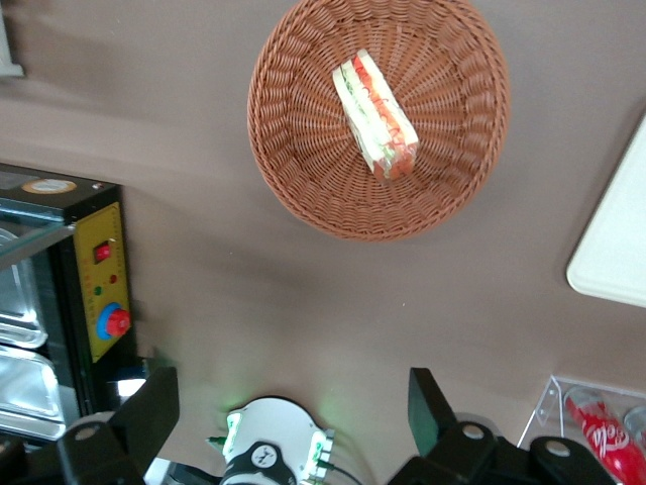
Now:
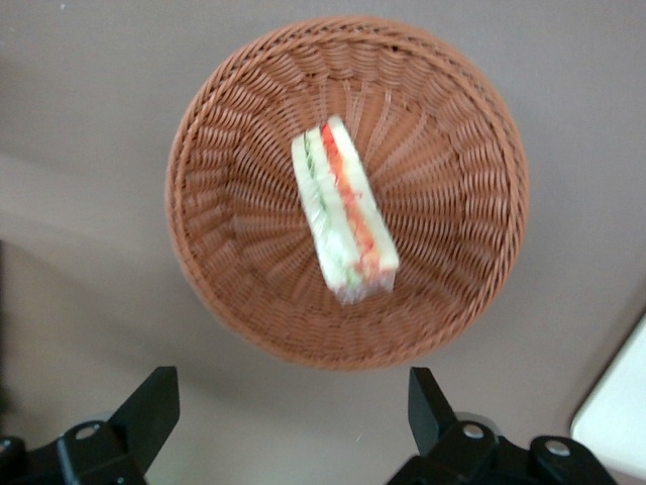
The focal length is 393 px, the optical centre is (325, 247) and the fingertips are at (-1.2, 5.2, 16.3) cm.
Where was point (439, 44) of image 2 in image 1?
out of view
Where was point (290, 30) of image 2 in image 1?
out of view
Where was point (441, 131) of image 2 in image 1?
[441, 49]
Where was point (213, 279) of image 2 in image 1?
[286, 184]
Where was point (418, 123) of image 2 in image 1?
[423, 45]
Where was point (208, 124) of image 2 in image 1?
[272, 68]
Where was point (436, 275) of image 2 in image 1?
[449, 162]
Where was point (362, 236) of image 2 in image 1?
[392, 125]
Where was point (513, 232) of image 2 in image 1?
[500, 115]
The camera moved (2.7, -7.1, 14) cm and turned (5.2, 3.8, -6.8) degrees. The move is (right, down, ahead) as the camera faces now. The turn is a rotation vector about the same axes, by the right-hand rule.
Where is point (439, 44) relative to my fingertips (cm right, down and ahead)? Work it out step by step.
Match in image 1: out of view, so can't triangulate
Estimated depth: about 27.3 cm
Right of the camera = (x - centre x) * depth / focal length = (439 - 325) * 27.3 / 393 = 7.9 cm
Down from the camera = (y - centre y) * depth / focal length = (44 - 247) * 27.3 / 393 = -14.1 cm
Offset = (right, down, depth) - fingertips = (7.9, -14.1, 27.3) - (-1.2, 5.2, 16.3) = (9.1, -19.3, 11.0) cm
Between the fingers? no
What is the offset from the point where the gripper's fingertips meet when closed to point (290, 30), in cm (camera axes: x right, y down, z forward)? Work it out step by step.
Match in image 1: out of view, so can't triangulate
Estimated depth: about 28.0 cm
Right of the camera: about -2.6 cm
Down from the camera: about -15.6 cm
Offset = (right, down, depth) - fingertips = (-2.6, -15.6, 28.0) - (-1.2, 5.2, 16.3) = (-1.4, -20.8, 11.7) cm
Between the fingers? no
